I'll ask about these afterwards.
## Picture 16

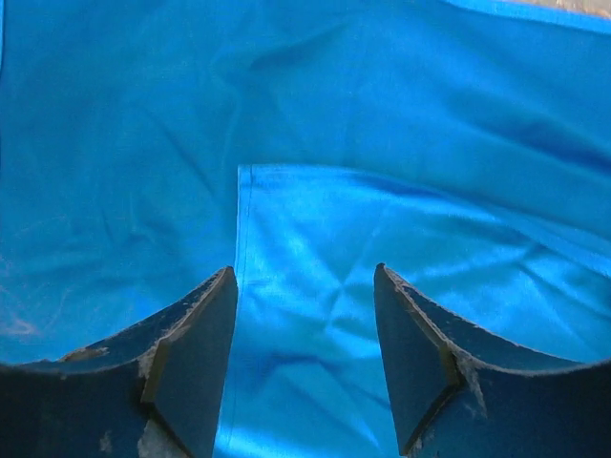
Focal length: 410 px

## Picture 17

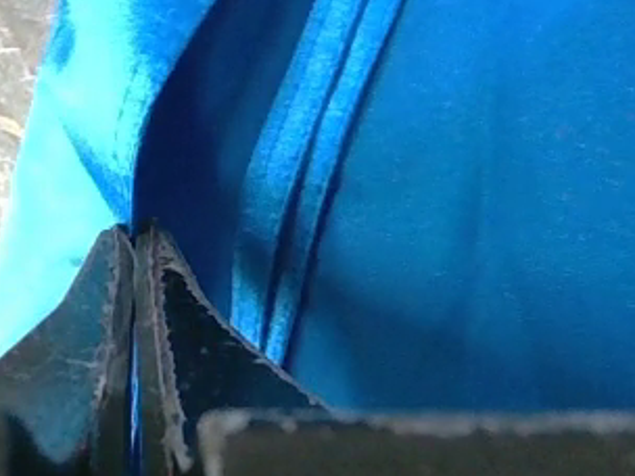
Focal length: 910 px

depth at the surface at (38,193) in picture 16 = 22.6 cm.
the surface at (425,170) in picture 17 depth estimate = 12.5 cm.
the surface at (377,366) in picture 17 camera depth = 13.3 cm.
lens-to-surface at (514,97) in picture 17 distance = 11.6 cm.
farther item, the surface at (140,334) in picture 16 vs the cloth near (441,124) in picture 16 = The cloth near (441,124) in picture 16.
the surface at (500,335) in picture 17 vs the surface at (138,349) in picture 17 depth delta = 2.5 cm.
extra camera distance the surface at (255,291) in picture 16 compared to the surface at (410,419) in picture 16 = 13.1 cm.
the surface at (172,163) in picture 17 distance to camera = 13.8 cm.
